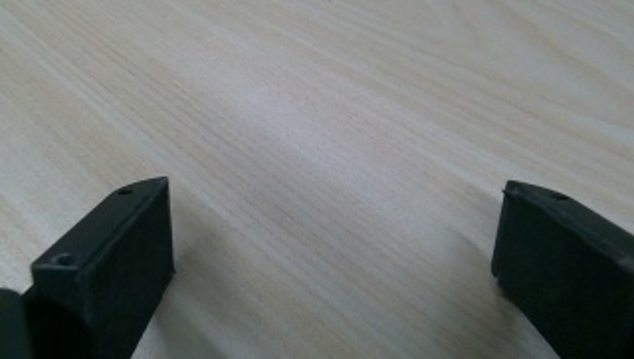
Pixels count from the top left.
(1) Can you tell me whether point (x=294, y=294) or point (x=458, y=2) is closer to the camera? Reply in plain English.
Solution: Between point (x=294, y=294) and point (x=458, y=2), the one closer to the camera is point (x=294, y=294).
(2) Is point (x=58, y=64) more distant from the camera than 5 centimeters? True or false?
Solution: true
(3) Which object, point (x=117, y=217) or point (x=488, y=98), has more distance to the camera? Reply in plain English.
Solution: Given point (x=117, y=217) and point (x=488, y=98), the farther one from the lens is point (x=488, y=98).
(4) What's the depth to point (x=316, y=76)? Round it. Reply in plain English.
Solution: Judging by eye, point (x=316, y=76) is 13 centimeters from the camera.
